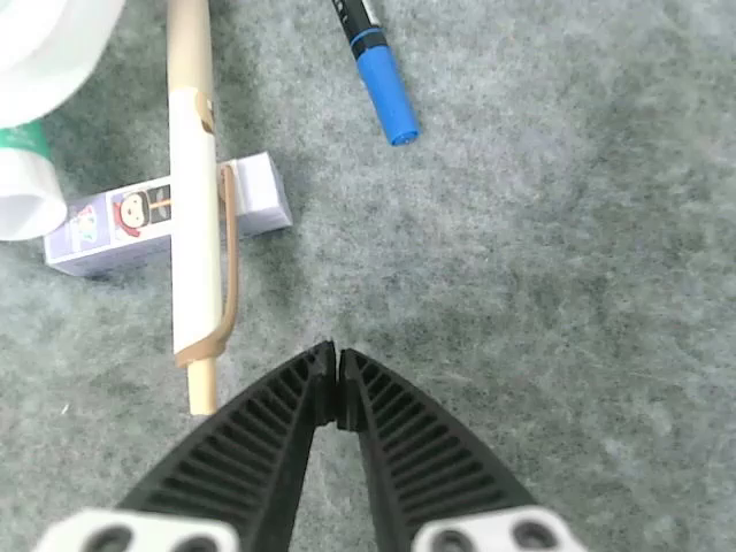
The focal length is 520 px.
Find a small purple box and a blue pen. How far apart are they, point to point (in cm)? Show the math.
Small purple box: pixel (257, 196), depth ≈ 13.2 cm
Blue pen: pixel (381, 81), depth ≈ 14.0 cm
Difference in the image plane ≈ 4.5 cm
Depth difference = 14.0 - 13.2 = 0.8 cm
Distance = sqrt(difference in the image plane^2 + depth difference^2) = sqrt(4.5^2 + 0.8^2) = 4.6 cm
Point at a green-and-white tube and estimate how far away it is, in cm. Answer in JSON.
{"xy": [24, 173], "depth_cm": 12.5}
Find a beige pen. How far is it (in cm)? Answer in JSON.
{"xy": [192, 173], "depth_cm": 12.7}
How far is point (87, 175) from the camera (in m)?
0.154
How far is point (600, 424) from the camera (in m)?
0.138
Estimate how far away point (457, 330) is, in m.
0.142
